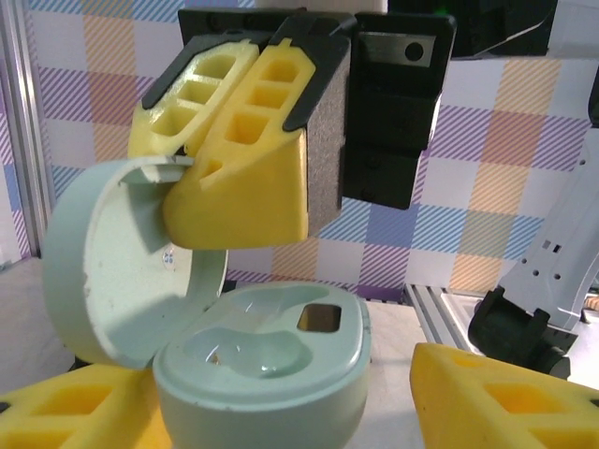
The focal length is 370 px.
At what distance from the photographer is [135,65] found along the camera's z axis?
0.63 metres

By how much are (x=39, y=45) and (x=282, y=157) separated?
30.03 inches

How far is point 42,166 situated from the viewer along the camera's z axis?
69.1 cm

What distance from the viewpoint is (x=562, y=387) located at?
2.57 inches

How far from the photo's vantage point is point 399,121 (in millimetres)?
131

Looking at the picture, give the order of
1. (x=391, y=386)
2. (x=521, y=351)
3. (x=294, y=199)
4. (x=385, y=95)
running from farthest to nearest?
(x=391, y=386), (x=521, y=351), (x=385, y=95), (x=294, y=199)

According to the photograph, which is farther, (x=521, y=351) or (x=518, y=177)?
(x=518, y=177)

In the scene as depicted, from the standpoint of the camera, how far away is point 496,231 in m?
0.68

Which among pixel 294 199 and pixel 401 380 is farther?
pixel 401 380

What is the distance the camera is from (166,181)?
0.266ft

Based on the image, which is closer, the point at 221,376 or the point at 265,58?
the point at 221,376

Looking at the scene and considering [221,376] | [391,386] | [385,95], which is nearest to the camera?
[221,376]

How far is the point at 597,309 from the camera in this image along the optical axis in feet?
2.24

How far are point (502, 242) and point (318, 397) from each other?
0.73 metres

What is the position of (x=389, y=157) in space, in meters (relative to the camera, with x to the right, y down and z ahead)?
(0.036, -0.025, 0.137)

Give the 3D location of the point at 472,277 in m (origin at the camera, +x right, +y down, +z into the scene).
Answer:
(0.346, 0.101, 0.711)

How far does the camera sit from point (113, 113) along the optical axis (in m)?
0.66

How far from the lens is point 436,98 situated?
12.5 cm

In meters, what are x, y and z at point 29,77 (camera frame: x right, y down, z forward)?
(-0.466, -0.262, 0.640)

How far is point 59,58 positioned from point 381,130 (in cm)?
71.9

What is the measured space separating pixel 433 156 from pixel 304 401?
649mm

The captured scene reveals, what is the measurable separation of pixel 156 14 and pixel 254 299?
26.27 inches

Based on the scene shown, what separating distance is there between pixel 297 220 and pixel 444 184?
628mm
